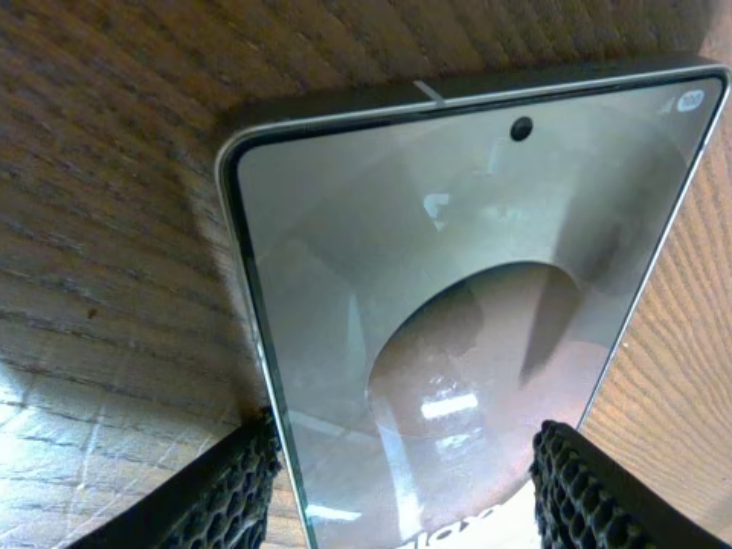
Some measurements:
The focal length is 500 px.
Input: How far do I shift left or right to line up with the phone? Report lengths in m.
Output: right 0.008
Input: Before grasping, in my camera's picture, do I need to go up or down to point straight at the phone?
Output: up
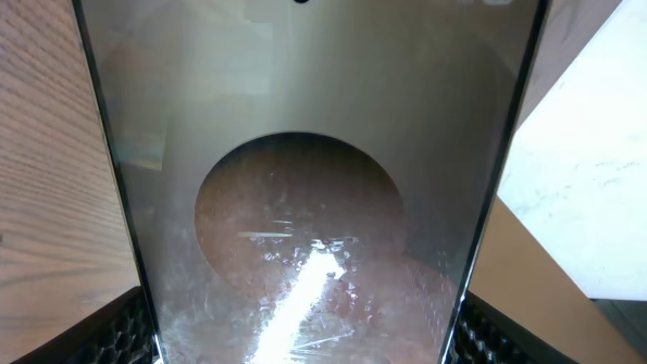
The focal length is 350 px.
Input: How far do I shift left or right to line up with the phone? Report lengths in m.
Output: right 0.003
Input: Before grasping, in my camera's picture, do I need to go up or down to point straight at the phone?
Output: up
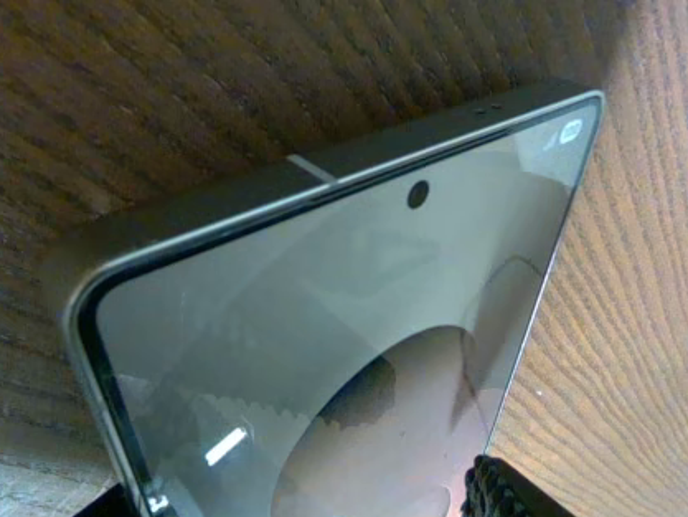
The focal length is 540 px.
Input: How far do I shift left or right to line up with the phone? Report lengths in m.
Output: left 0.003
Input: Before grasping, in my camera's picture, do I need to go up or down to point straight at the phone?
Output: up
